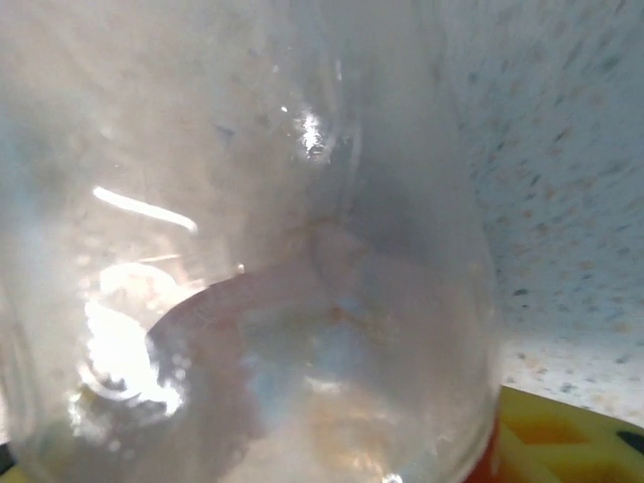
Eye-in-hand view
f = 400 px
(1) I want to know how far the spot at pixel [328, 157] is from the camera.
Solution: about 10.3 cm
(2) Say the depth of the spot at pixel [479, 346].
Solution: about 11.3 cm
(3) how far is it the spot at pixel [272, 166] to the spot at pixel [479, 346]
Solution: about 7.8 cm
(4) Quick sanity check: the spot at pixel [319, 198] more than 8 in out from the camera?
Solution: nope
